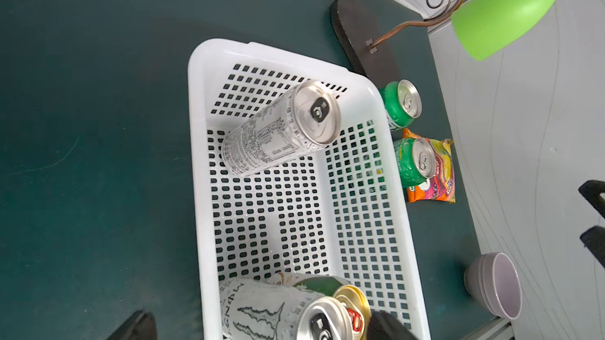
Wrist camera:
> Compared with the green can at <417, 161>, which side edge of the frame is the silver can at <295, 126> closer to, right or left?
A: left
B: right
A
> Which edge should a side-to-side scan start from, right or left, if the silver can at <295, 126> is meant to come after the green can at <417, 161>?
A: left
B: right
B
